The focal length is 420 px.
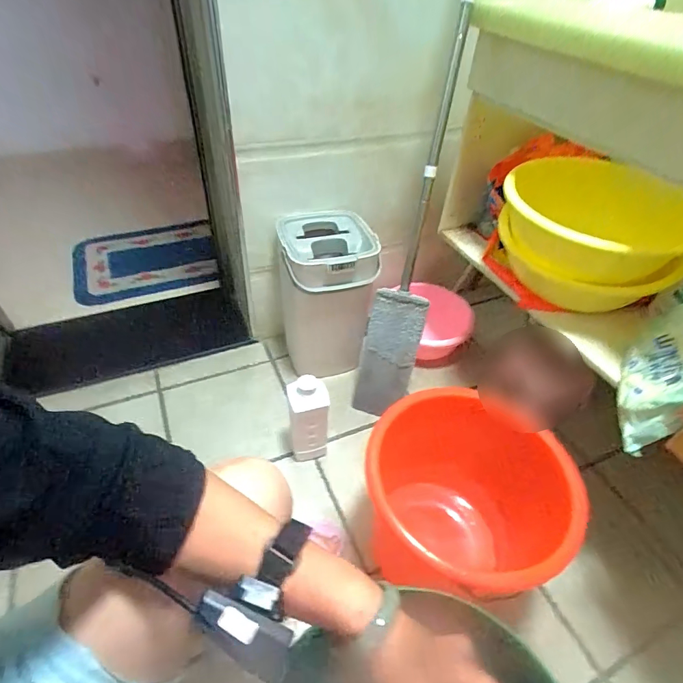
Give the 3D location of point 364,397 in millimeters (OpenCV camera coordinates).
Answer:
(59, 143, 1068)

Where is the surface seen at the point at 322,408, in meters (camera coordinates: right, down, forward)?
(-0.038, 0.137, 0.845)

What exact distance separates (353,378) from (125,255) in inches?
43.37

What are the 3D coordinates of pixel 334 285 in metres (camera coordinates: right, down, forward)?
(-0.014, -0.122, 0.910)

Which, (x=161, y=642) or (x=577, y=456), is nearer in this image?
(x=161, y=642)

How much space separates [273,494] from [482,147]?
2.795 ft

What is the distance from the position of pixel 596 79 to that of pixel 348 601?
3.300ft

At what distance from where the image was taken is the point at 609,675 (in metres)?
0.70

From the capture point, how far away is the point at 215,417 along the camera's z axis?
3.776 feet

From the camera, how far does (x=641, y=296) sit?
2.483 feet

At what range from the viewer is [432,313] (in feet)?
4.30

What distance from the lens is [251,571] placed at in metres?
0.32

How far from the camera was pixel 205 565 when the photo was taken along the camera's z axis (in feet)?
1.04

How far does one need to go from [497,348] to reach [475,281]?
0.955ft

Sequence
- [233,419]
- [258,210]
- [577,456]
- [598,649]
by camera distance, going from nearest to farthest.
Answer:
[598,649] → [577,456] → [233,419] → [258,210]

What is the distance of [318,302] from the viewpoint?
3.652 ft

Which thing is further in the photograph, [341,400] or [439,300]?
[439,300]

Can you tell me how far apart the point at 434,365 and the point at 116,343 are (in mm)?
1021

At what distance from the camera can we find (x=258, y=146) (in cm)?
91.8

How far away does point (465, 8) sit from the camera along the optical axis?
26.75 inches

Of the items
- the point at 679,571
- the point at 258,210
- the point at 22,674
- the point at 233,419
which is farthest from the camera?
the point at 258,210

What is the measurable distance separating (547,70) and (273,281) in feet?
2.44

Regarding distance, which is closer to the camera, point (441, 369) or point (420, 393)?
point (420, 393)
